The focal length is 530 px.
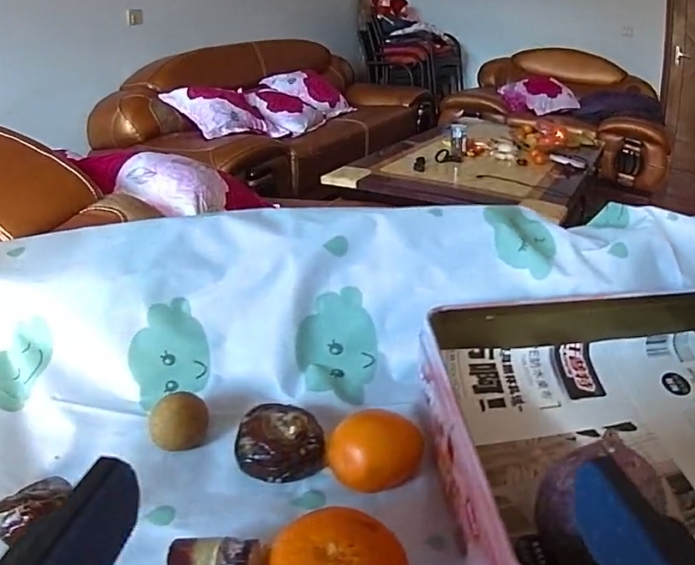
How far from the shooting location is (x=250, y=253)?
0.29 meters

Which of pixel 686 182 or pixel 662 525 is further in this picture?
pixel 686 182

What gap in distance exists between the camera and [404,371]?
274 mm

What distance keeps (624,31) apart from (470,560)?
446.0 centimetres

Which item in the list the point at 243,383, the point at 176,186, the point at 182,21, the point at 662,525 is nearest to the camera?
the point at 662,525

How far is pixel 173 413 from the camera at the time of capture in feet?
0.74

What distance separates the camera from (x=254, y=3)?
315.5cm

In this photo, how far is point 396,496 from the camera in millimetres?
204

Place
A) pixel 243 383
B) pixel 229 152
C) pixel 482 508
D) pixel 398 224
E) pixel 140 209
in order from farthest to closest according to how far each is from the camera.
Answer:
pixel 229 152
pixel 140 209
pixel 398 224
pixel 243 383
pixel 482 508

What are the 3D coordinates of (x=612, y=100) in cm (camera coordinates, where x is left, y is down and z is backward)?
(-181.4, -127.7, -314.0)

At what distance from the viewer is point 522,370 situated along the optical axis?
263 mm

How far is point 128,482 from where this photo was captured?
95 mm

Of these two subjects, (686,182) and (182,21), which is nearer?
(182,21)

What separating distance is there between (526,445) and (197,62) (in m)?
2.86

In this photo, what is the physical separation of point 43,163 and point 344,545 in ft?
3.85

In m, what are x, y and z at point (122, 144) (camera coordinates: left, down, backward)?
(1.059, -0.660, -2.256)

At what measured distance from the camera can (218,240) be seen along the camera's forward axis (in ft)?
0.97

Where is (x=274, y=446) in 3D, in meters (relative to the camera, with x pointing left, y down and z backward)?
(0.030, 0.068, -0.209)

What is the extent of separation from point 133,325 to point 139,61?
108.69 inches

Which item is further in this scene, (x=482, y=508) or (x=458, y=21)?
(x=458, y=21)

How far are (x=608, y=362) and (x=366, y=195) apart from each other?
4.606 feet

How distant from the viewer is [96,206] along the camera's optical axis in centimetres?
104.6

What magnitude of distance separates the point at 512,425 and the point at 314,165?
2.31 m
